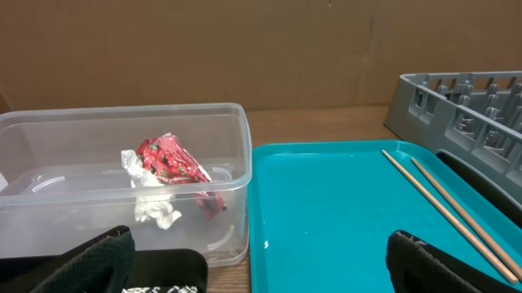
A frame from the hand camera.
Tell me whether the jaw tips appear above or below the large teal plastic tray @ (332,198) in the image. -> In the image, the jaw tips are below the large teal plastic tray @ (332,198).
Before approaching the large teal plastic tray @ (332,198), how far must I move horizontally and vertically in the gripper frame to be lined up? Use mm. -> Move the gripper 94 mm to the right and 145 mm down.
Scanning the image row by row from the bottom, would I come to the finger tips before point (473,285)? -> No.
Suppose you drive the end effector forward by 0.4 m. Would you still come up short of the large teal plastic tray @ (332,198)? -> No
